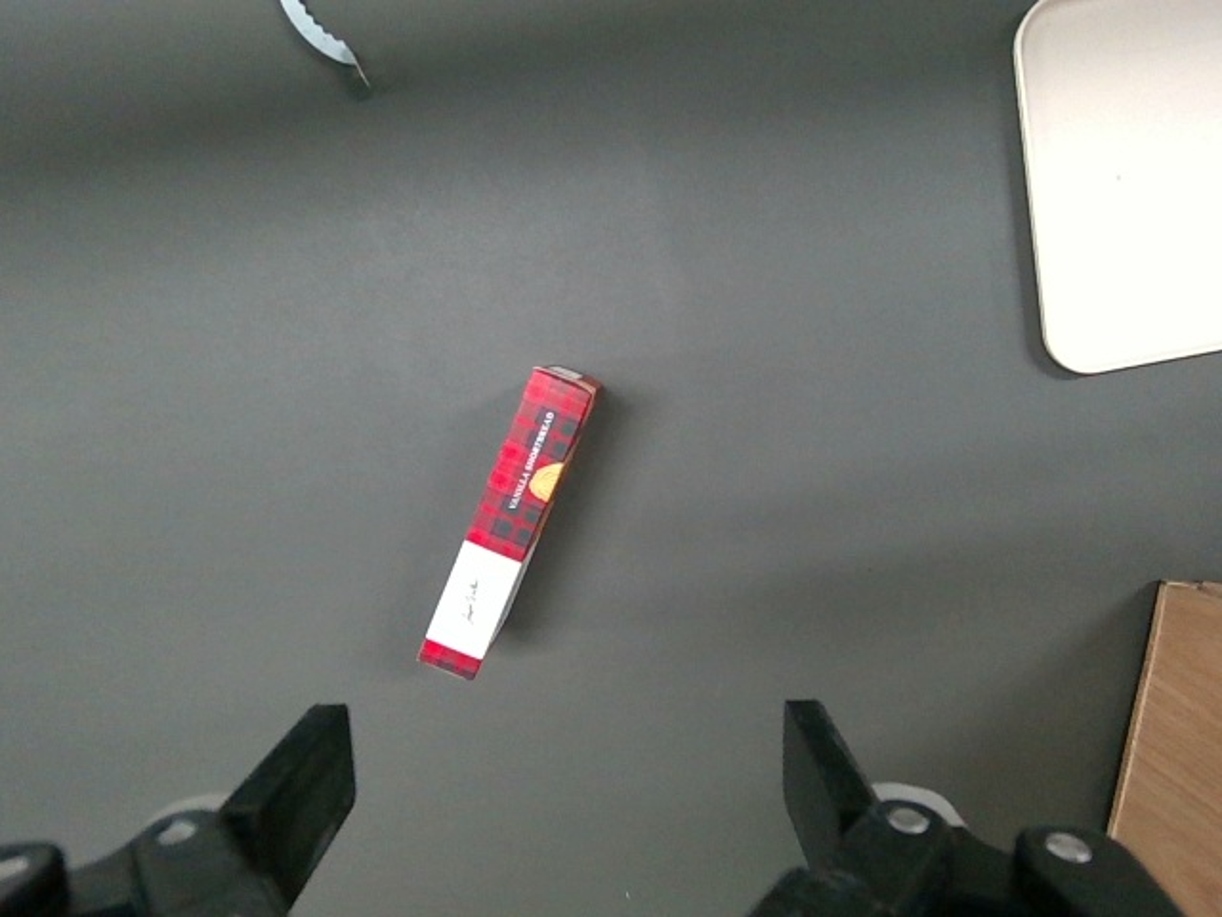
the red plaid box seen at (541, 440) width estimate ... 4.2 cm.
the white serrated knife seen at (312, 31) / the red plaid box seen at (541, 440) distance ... 33.4 cm.
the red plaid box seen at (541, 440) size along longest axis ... 22.2 cm.
